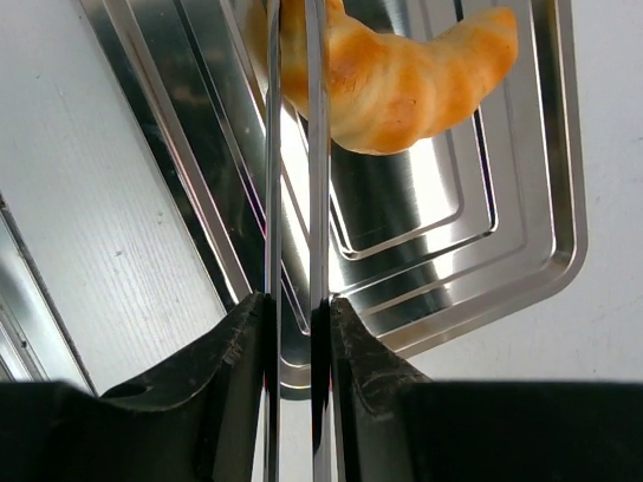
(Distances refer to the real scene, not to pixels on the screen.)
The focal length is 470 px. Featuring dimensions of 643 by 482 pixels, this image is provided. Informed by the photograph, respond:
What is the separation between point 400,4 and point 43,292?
10.60 inches

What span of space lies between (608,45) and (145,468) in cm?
36.2

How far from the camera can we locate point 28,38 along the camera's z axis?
9.02 inches

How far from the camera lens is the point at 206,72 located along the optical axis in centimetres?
25.2

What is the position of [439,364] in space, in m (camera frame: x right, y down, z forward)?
(0.092, 0.097, 0.361)

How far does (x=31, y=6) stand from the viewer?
22.5 centimetres

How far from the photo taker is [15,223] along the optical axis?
0.844 ft

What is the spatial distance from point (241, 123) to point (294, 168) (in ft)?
0.130

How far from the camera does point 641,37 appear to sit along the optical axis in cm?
30.9

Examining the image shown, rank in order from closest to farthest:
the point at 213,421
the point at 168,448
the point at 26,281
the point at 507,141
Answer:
the point at 168,448 < the point at 213,421 < the point at 26,281 < the point at 507,141

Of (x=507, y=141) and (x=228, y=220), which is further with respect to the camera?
(x=507, y=141)

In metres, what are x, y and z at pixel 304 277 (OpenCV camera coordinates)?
(-0.011, 0.024, 0.305)

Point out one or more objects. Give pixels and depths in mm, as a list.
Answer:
- golden croissant-shaped bread (407, 79): 188 mm
- silver tray (537, 239): 341 mm

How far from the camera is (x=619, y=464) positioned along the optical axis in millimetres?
30

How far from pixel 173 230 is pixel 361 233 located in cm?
11.8

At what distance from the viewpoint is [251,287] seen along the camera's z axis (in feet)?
0.982

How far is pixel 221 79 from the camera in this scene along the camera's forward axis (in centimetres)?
25.5

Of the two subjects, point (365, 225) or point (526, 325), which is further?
point (526, 325)
